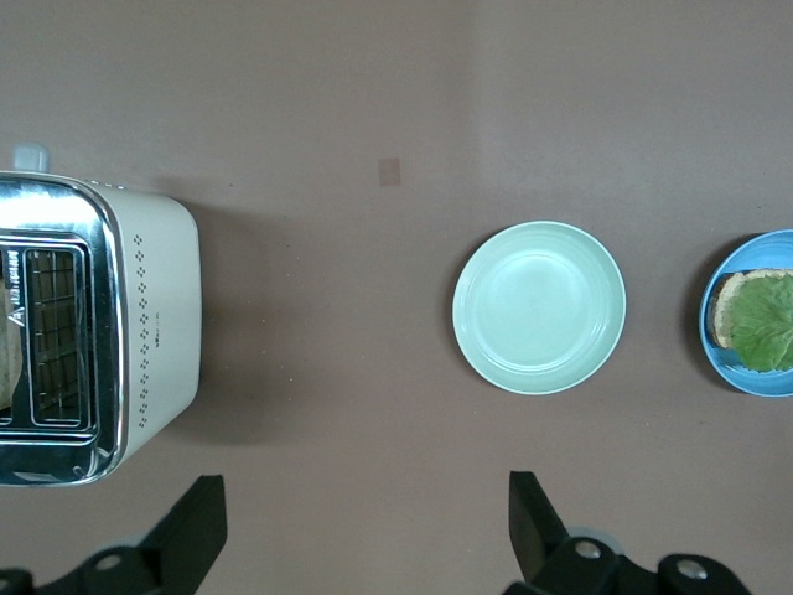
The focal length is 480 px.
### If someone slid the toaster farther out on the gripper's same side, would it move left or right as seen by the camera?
left

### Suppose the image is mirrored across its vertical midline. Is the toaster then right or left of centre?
right

